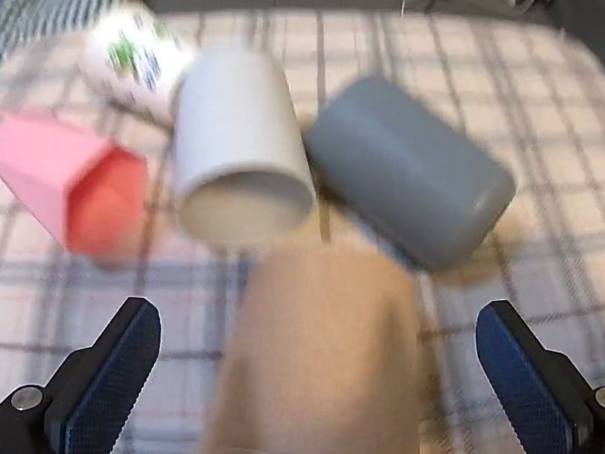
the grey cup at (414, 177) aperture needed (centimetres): 6.5
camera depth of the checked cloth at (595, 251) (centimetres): 26.2
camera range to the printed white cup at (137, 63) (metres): 0.261
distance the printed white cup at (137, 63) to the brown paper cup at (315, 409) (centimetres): 22.6
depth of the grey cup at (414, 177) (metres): 0.218
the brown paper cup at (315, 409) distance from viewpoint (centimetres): 12.2
